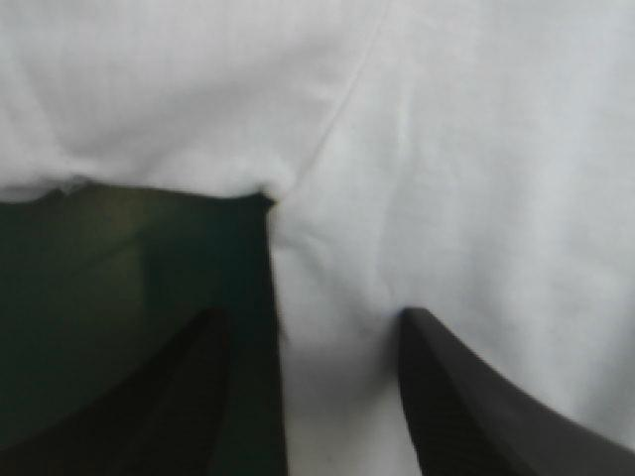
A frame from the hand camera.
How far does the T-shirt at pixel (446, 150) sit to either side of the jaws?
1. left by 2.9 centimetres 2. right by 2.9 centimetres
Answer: 2. right by 2.9 centimetres
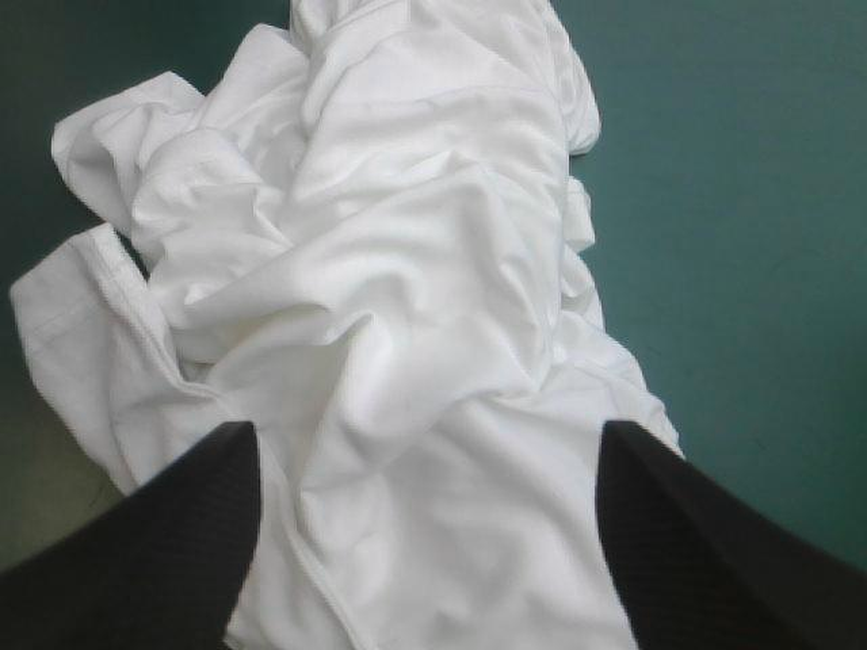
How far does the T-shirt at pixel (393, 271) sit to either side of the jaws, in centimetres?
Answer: Left by 1.2 centimetres.
